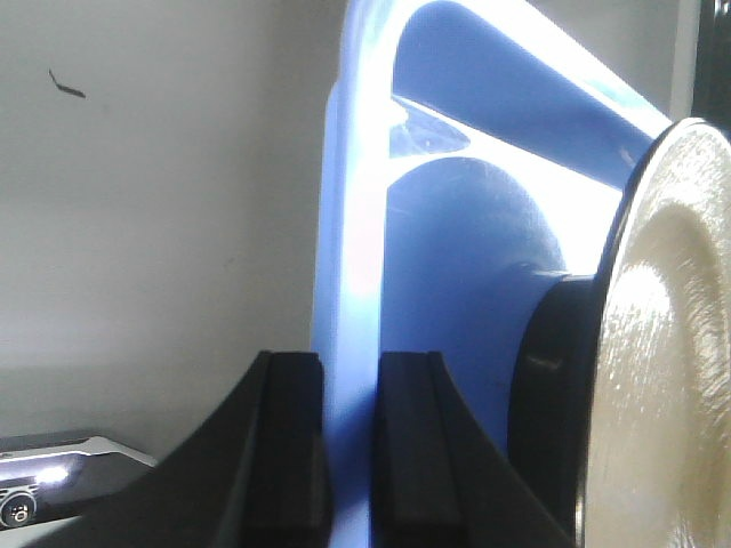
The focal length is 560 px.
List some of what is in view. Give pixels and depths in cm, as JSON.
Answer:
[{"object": "disk", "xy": [664, 341], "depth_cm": 24.9}]

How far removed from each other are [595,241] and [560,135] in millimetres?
103

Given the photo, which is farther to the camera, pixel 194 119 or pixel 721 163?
pixel 194 119

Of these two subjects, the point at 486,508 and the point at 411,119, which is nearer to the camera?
the point at 486,508

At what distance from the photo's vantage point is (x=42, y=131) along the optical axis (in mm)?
989

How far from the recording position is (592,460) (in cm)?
20.1

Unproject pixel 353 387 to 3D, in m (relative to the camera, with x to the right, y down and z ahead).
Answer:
(0.000, 0.026, 0.106)

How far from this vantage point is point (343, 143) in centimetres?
10.5

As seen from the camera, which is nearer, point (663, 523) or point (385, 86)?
point (385, 86)

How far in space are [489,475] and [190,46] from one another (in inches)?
46.90

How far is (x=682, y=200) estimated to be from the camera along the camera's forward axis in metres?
0.209

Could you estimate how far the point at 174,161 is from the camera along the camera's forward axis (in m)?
1.128

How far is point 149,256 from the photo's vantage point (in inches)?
44.34

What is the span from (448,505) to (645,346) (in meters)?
0.198

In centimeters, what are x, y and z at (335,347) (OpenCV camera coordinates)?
(-0.3, 1.7, 9.8)

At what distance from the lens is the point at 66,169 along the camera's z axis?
1014mm

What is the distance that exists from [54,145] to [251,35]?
486 mm

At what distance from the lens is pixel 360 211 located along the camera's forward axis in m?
0.097
